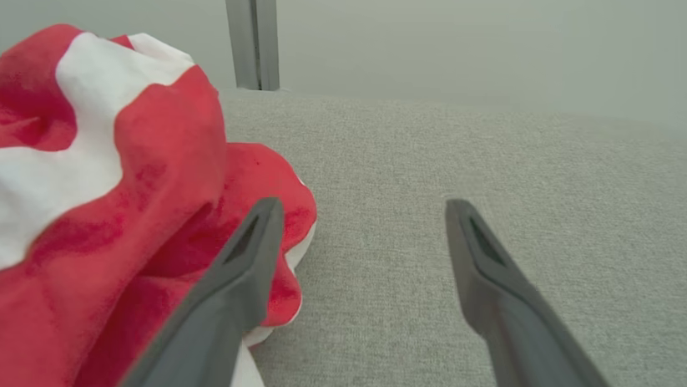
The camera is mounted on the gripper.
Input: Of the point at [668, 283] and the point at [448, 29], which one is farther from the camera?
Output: point at [448, 29]
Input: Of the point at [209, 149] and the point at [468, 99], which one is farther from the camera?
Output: point at [468, 99]
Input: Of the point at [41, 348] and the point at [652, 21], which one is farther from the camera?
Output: point at [652, 21]
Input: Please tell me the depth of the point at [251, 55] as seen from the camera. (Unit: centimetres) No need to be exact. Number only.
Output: 68
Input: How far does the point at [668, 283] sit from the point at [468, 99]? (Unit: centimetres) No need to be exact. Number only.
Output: 53
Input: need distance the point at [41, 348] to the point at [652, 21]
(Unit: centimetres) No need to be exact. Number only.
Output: 83
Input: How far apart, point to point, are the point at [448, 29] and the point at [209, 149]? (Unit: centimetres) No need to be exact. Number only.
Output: 59
